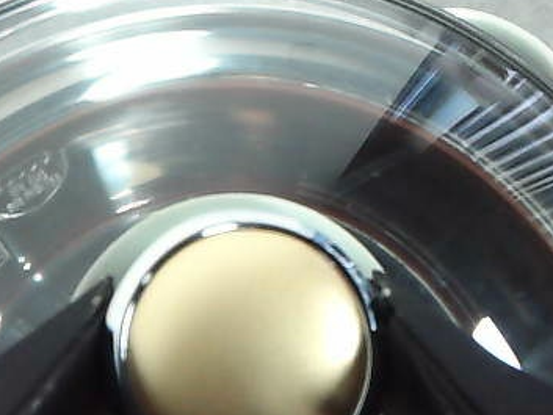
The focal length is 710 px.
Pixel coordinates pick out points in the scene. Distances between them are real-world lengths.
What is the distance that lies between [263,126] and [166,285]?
3.37 inches

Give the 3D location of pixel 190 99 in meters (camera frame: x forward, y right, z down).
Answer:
(0.182, -0.022, -0.028)

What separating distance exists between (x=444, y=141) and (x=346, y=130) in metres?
0.02

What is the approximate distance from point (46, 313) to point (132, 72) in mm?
67

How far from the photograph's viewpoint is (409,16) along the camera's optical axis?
0.18 metres

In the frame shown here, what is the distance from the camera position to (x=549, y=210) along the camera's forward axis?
0.17 m

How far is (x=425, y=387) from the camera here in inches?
3.84

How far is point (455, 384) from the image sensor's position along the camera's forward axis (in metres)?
0.09

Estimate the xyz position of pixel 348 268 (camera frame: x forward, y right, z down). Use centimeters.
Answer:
(11.2, 1.1, 0.9)

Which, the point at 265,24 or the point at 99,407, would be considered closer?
the point at 99,407

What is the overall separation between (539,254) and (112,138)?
110 millimetres

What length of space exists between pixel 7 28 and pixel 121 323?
9.3 cm

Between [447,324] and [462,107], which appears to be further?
[462,107]

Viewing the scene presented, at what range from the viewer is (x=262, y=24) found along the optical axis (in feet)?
0.58

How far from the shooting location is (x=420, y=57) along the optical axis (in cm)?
17.7

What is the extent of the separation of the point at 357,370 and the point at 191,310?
0.085 feet

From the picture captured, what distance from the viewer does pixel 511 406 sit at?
87 mm

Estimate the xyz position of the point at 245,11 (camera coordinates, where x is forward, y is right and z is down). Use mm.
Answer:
(177, -8, -50)

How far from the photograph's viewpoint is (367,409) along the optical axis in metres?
0.11

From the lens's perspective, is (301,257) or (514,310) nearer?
(301,257)

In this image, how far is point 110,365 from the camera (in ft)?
0.37
